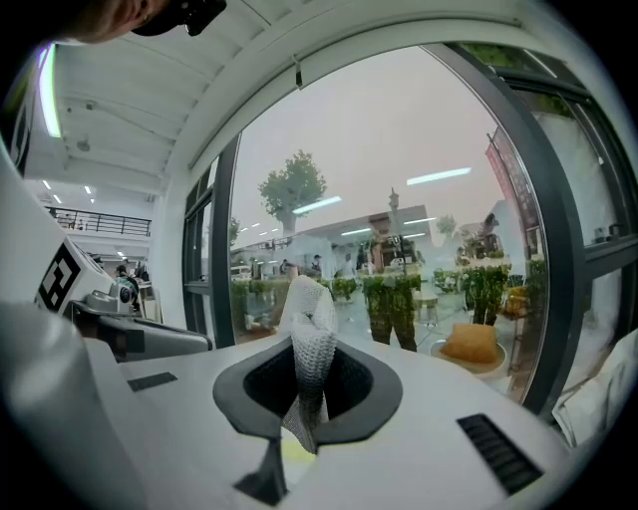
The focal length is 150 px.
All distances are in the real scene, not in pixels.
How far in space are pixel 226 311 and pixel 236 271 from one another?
297 mm

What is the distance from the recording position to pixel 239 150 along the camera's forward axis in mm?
1139

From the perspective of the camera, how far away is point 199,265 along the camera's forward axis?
128.0 centimetres

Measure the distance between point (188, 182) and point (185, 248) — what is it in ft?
2.660

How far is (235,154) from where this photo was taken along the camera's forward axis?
110.1 cm

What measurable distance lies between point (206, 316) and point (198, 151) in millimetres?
1812

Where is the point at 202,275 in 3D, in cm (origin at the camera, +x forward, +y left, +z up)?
(123.8, 110.0, -20.6)

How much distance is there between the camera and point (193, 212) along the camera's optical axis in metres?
1.285

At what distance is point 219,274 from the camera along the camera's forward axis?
3.061 feet

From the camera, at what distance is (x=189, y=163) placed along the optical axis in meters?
1.375

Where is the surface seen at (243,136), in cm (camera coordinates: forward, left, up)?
(115.8, 71.4, 114.6)

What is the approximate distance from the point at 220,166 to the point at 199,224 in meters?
0.633

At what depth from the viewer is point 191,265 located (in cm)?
134.0

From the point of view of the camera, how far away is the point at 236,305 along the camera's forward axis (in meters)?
1.012

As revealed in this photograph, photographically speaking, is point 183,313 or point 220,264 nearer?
point 220,264
